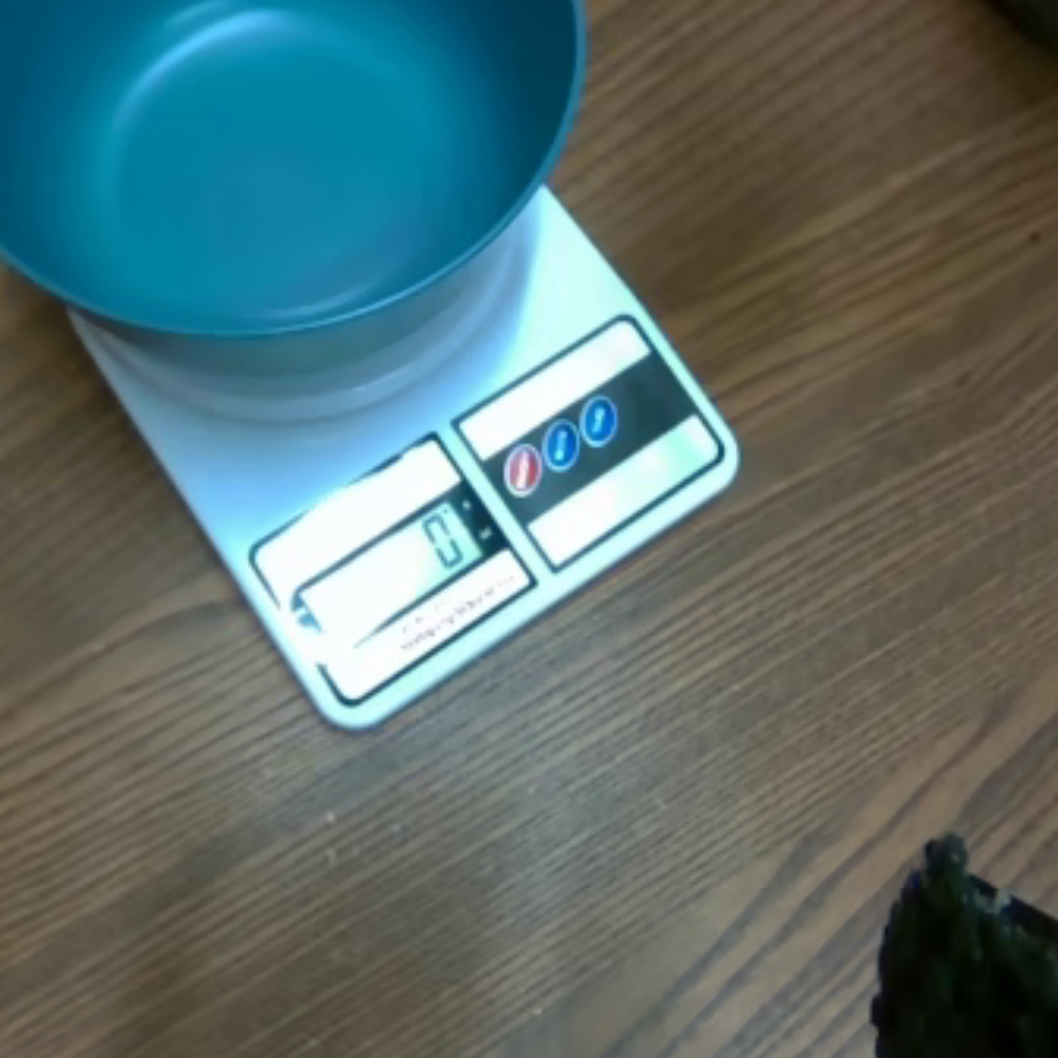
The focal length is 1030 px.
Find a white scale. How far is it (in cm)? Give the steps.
Location: (420, 486)
Edges: (208, 534), (613, 268)
Apparent size = √((613 − 208)² + (534 − 268)²) = 485 px
Real size ≈ 15.3 cm
Depth = focal length × real size ÷ apparent size = 1030 × 15.3 ÷ 485 = 32.5 cm
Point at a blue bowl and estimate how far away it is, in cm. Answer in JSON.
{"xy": [237, 155], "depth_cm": 31.6}
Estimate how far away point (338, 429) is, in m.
0.312
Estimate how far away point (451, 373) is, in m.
0.317
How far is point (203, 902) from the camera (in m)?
0.299
